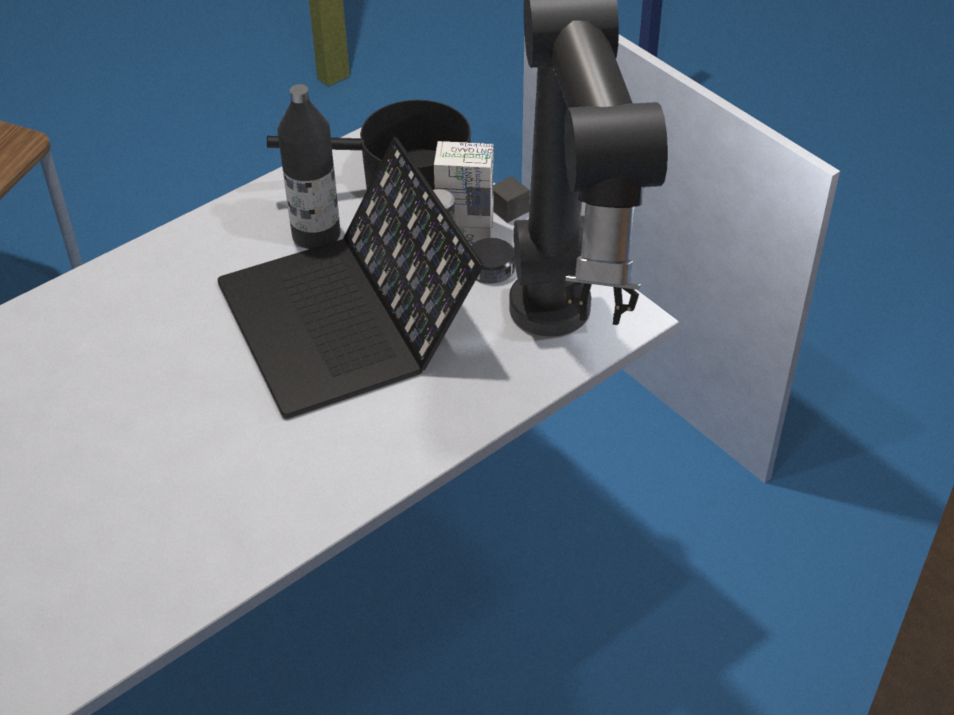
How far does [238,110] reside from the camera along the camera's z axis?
3962 mm

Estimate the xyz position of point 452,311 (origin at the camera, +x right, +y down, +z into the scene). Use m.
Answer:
(-0.038, -0.072, 2.229)

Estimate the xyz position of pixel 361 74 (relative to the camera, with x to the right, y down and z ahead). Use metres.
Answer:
(-0.334, -0.818, 4.078)

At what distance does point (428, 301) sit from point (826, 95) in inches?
83.04

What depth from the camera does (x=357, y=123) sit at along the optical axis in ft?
12.850

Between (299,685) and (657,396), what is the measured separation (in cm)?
104.8

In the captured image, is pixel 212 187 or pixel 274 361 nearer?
pixel 274 361

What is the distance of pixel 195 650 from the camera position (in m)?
2.754

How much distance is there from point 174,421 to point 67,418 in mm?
170

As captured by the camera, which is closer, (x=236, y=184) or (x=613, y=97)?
(x=613, y=97)

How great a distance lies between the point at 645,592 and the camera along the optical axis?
283.8 centimetres

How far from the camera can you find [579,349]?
2331mm

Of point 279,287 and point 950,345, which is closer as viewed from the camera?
point 279,287

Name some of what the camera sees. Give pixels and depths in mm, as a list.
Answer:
- box [468, 185]: 2417 mm
- block [510, 199]: 2518 mm

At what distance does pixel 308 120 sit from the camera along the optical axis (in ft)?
7.647

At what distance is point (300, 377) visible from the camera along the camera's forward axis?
7.470 ft

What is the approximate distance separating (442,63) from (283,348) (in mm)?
1990

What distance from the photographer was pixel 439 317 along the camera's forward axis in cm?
225.6
